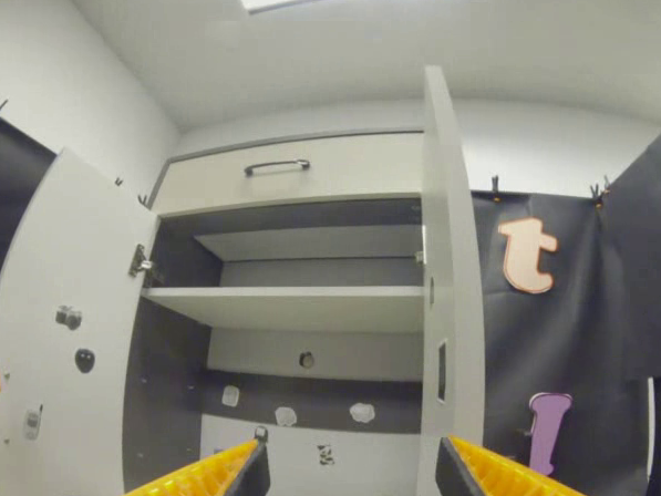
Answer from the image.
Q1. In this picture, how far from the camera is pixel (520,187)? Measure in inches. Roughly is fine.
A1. around 47 in

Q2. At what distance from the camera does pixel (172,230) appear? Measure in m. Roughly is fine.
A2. around 0.61 m

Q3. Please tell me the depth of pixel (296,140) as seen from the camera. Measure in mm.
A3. around 626 mm

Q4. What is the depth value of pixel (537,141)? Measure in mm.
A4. around 1412 mm

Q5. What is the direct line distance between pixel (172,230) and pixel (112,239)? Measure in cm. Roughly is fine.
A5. around 15 cm

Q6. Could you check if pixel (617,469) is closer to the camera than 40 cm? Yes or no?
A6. no

